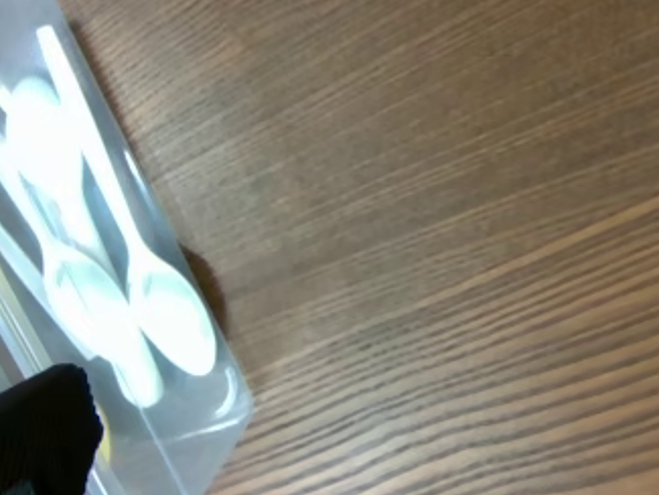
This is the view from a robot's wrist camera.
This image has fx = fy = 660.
In the approach direction, what's the distance between the fingertips and the white plastic utensil seen at (90, 307)? Measure in cm. -> 18.1 centimeters
So is the white plastic utensil seen at (90, 307) left of the fingers, or right of them? -> Left
